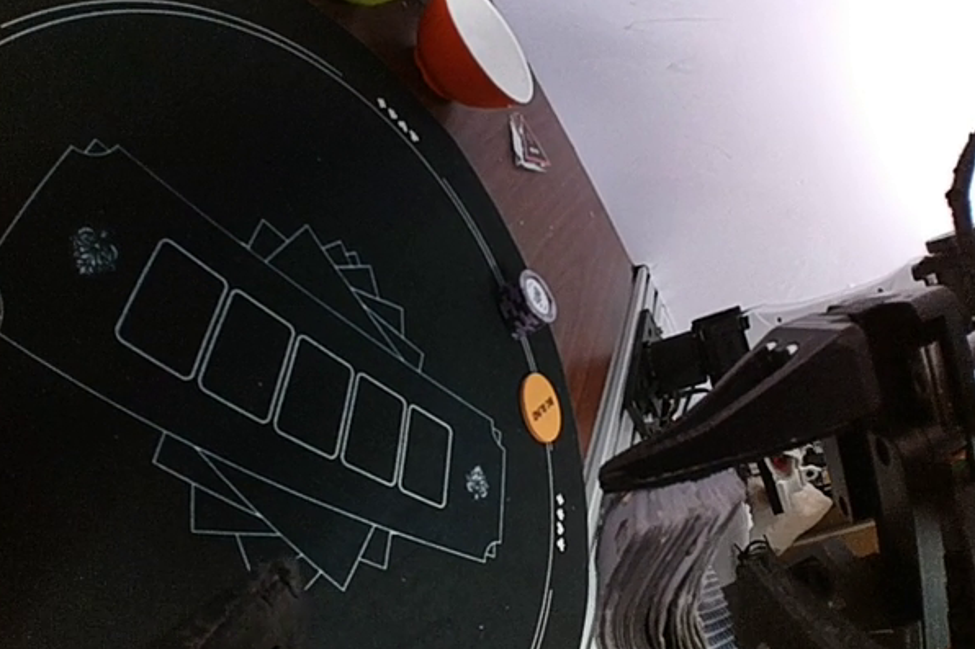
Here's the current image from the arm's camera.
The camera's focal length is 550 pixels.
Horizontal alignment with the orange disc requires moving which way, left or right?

I'd say right.

